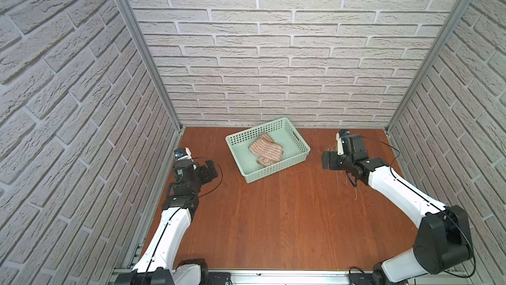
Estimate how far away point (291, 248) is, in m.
0.836
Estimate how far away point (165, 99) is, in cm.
109.8
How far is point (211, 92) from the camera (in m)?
1.102
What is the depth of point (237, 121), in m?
1.245
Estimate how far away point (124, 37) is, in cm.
82.3
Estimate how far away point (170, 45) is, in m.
0.922
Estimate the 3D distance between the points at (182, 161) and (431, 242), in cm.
64.4
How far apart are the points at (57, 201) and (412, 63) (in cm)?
133.6
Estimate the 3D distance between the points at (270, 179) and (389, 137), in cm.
73.5
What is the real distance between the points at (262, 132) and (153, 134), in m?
0.515
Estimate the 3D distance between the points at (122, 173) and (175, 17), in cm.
61.2
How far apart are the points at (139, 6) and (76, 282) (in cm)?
91.5
